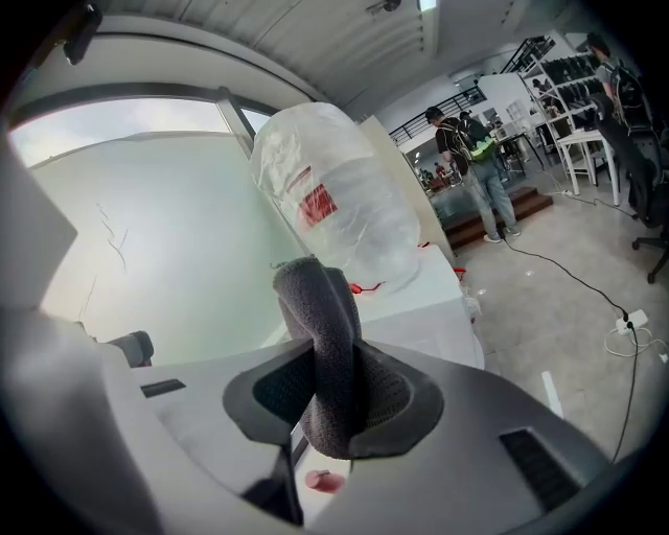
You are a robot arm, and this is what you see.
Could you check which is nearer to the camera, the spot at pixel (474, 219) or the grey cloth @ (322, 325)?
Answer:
Pretty sure it's the grey cloth @ (322, 325).
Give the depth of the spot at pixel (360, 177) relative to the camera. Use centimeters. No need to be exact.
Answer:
I'd estimate 27 cm.
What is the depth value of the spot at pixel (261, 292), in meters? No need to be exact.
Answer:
Approximately 0.69 m.
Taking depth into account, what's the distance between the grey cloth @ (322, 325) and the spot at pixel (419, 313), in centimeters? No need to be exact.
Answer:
Looks like 26 cm.
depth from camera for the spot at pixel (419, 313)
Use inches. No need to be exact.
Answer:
11 in or so.
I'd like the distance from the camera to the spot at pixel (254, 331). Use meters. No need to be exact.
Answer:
It's 0.60 m away.
